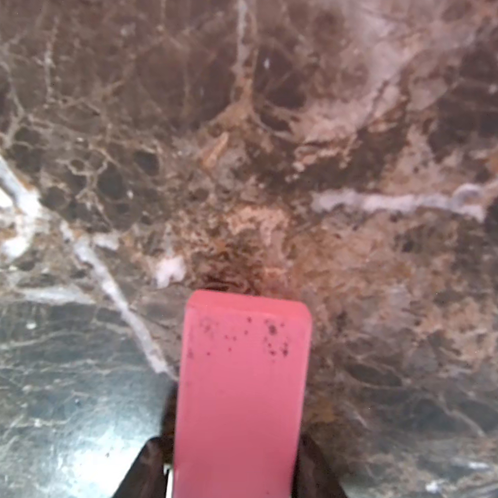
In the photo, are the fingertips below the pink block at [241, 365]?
Yes.
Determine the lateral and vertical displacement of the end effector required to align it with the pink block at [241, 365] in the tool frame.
Right by 3 mm and up by 31 mm.
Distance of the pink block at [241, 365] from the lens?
79 mm.
